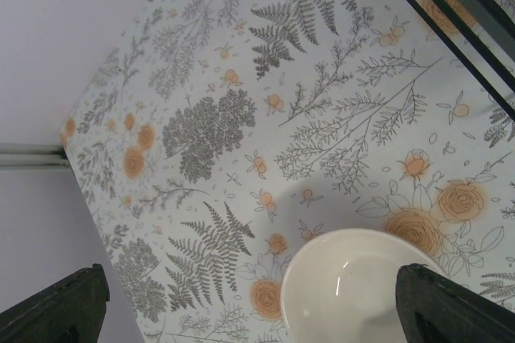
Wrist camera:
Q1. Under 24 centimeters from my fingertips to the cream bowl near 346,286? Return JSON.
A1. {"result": true}

